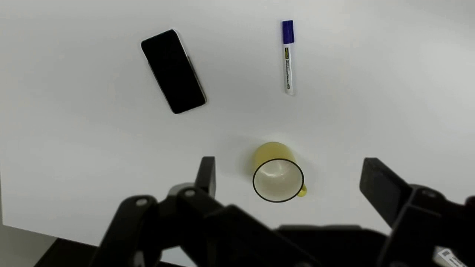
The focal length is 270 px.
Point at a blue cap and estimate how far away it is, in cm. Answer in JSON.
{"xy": [287, 24], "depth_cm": 46.9}
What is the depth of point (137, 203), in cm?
10.6
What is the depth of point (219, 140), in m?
0.573
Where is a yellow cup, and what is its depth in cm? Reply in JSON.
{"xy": [277, 178], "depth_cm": 57.6}
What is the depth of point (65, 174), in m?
0.610
